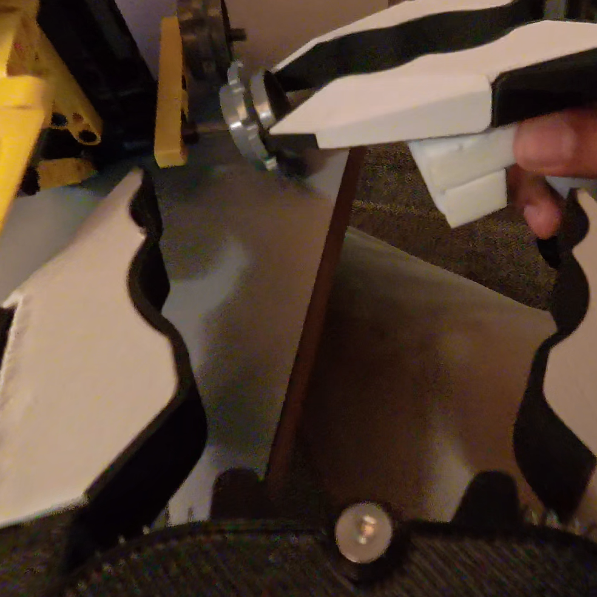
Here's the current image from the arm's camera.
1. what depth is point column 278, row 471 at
Point column 278, row 471 sits about 14.5 centimetres away.
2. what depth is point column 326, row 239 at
Point column 326, row 239 sits about 16.2 centimetres away.
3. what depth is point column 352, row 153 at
Point column 352, row 153 sits about 17.8 centimetres away.
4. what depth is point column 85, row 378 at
Point column 85, row 378 sits about 8.2 centimetres away.
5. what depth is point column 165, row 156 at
Point column 165, row 156 sits about 15.1 centimetres away.
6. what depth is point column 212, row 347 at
Point column 212, row 347 sits about 15.3 centimetres away.
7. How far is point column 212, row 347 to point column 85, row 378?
Looks like 7.2 centimetres.
